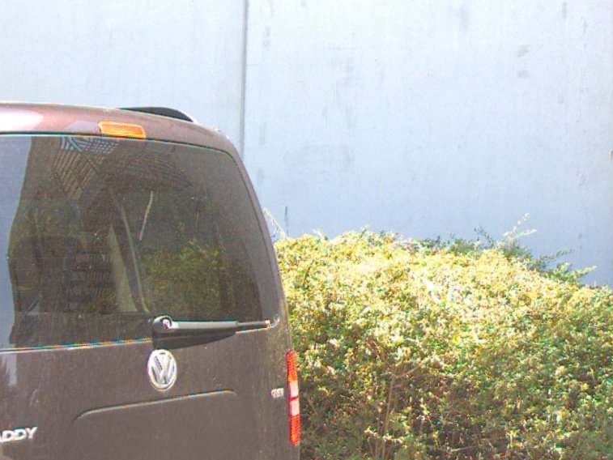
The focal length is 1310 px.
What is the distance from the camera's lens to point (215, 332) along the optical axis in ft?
13.2

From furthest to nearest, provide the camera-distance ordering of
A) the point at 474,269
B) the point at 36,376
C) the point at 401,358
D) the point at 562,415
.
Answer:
the point at 474,269 → the point at 401,358 → the point at 562,415 → the point at 36,376

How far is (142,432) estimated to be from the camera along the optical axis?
12.3 ft

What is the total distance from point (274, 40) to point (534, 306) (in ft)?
13.9

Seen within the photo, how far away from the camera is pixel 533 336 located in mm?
5164

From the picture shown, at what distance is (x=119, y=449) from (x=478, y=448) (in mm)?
2082

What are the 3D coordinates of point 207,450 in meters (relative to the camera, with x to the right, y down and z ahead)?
(-0.31, 0.68, 4.27)

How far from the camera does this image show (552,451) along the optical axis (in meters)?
4.83

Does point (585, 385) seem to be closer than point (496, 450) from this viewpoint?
Yes

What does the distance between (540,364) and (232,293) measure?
1.46 m

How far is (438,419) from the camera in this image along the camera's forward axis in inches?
200

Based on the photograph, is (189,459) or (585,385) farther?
(585,385)

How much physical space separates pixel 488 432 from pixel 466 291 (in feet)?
2.46

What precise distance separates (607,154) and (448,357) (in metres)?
2.77

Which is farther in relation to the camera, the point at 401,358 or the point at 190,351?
the point at 401,358

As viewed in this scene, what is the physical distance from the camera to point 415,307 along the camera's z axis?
17.1 ft

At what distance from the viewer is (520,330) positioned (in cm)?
493

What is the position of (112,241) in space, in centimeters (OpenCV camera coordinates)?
(-66, 4, 460)

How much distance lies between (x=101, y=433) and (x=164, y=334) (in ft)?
1.09

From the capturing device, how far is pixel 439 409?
17.5 feet

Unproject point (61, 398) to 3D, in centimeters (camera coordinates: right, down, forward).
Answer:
(-65, 43, 361)

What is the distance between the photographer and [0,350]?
135 inches

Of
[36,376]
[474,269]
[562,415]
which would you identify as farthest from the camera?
[474,269]
